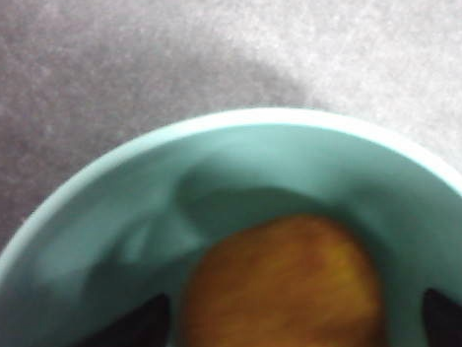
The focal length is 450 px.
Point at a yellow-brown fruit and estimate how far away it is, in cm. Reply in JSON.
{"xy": [289, 325], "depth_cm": 10.2}
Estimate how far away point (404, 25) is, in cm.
15.1
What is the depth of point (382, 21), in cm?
15.0
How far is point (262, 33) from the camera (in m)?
0.143
